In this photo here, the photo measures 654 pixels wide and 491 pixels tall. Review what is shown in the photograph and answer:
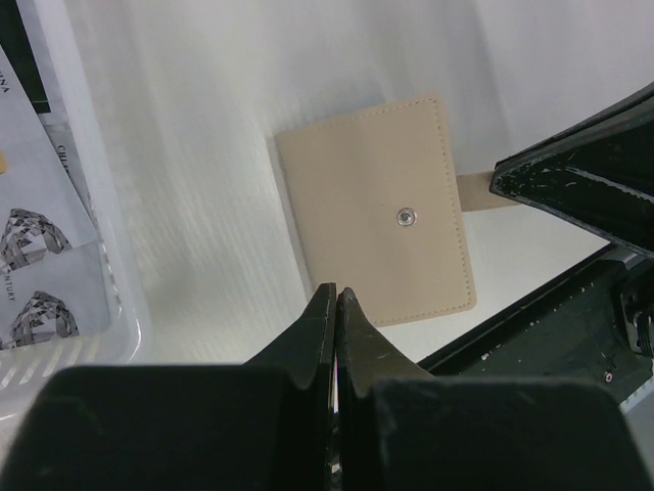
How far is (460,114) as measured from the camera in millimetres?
240

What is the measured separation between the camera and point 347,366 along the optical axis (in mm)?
77

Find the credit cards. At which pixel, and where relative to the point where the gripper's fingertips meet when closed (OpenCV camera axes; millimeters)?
(41, 240), offset (-119, -21, 11)

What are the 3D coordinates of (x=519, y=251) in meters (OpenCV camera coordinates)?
(0.129, 0.003, 0.273)

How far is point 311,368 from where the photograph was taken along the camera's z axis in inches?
2.97

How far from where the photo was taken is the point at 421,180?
181 millimetres

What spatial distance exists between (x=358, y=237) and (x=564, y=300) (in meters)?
0.196

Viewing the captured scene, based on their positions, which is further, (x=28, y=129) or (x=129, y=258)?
(x=129, y=258)

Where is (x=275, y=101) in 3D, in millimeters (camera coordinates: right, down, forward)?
(-28, -71, 197)

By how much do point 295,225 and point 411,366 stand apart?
13.5 centimetres

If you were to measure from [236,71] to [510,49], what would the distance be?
17.4 cm

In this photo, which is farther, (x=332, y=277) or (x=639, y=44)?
(x=639, y=44)

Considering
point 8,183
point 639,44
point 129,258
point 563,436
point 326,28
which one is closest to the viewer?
point 563,436

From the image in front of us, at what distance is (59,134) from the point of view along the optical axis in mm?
158

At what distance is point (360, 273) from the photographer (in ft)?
0.637

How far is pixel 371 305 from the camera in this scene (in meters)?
0.197

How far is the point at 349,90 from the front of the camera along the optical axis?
0.693 ft

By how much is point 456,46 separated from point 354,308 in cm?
19.0
